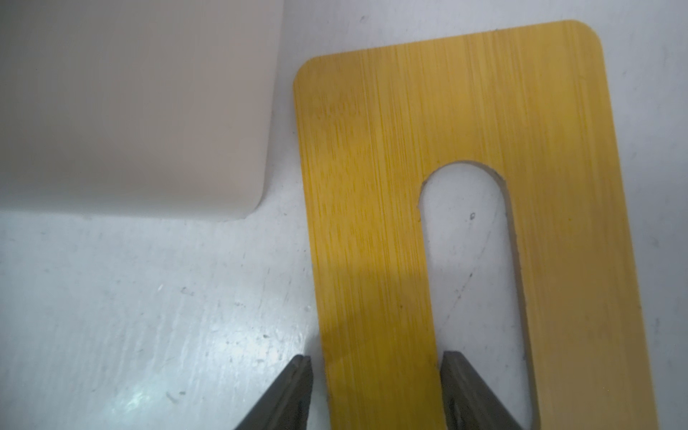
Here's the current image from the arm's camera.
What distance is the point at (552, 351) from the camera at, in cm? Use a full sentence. The distance from the camera to the point at (552, 351) is 9.2 cm.
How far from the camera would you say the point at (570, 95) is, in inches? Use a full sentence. The camera sees the point at (570, 95) at a depth of 3.7 in.
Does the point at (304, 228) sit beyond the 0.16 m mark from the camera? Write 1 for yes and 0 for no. 0
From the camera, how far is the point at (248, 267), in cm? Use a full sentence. In this image, the depth of the point at (248, 267) is roughly 9.8 cm.
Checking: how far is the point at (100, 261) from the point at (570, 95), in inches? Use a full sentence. In the real scene, the point at (100, 261) and the point at (570, 95) are separated by 7.9 in, point to point.
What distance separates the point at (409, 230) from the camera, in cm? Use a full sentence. The point at (409, 230) sits 9.3 cm from the camera.
